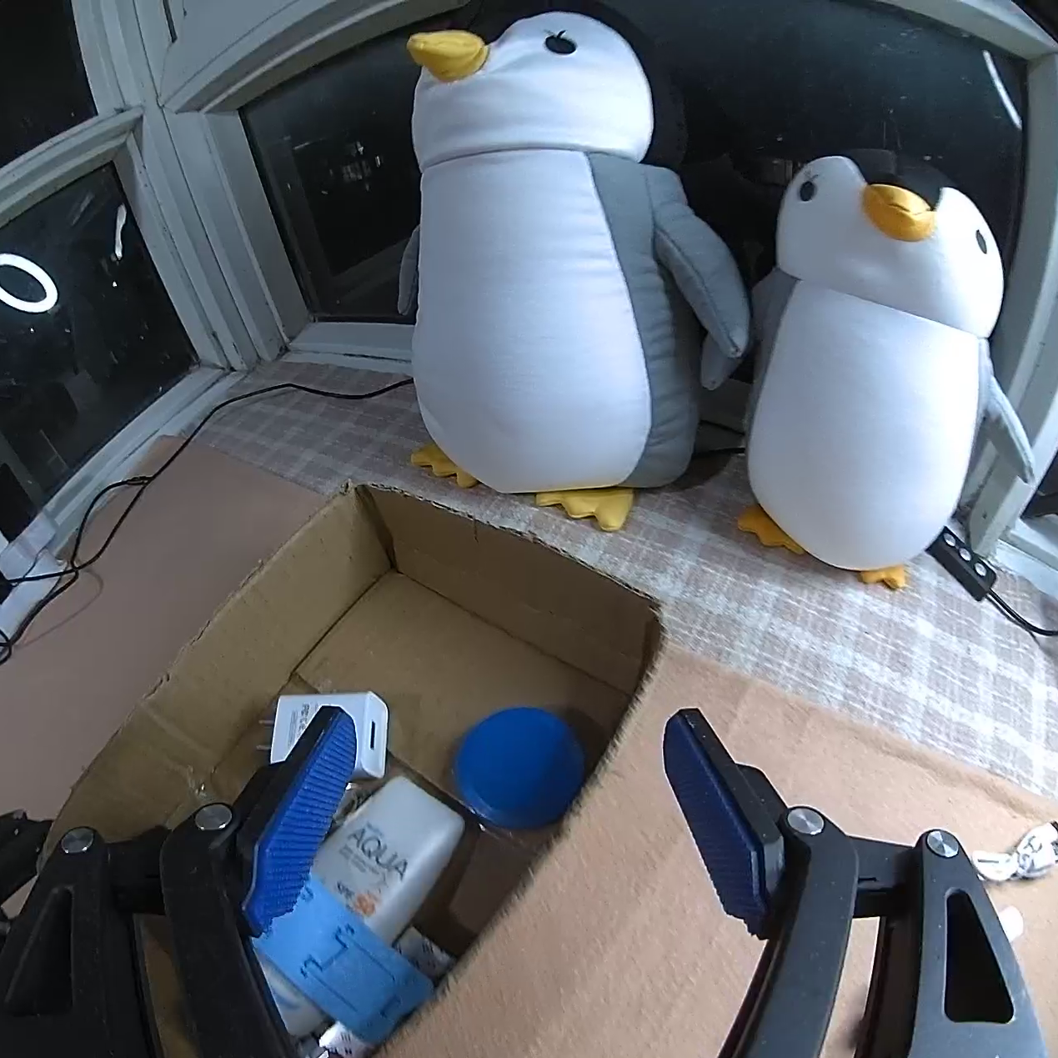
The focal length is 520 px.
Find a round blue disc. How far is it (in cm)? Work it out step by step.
Location: (521, 762)
Endpoints: (453, 767), (584, 767)
Size in the image = 584 - 453 = 131 px
Physical size ≈ 5.0 cm
Depth = focal length × physical size / size in the image = 520 × 5.0 / 131 = 19.8 cm
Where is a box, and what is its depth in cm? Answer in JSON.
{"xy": [428, 607], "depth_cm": 26.1}
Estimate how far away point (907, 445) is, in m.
0.17
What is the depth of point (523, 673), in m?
0.23
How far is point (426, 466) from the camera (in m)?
0.35
